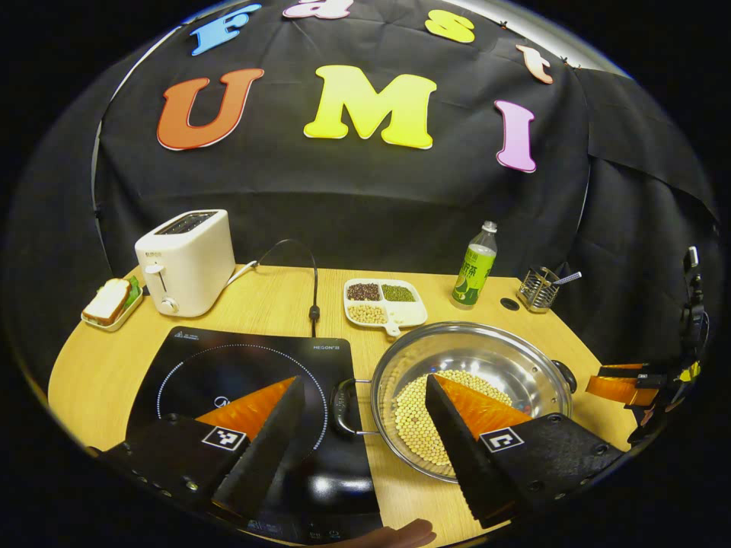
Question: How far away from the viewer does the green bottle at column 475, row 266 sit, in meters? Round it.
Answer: approx. 0.42 m

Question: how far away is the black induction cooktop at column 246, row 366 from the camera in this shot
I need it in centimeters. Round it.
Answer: approx. 24 cm

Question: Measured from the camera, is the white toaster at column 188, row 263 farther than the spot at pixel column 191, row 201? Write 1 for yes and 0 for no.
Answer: 0

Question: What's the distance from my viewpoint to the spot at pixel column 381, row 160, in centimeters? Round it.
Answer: approx. 57 cm

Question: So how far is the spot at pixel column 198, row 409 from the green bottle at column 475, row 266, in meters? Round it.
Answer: approx. 0.49 m

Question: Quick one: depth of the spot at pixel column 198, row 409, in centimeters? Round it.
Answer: approx. 17 cm

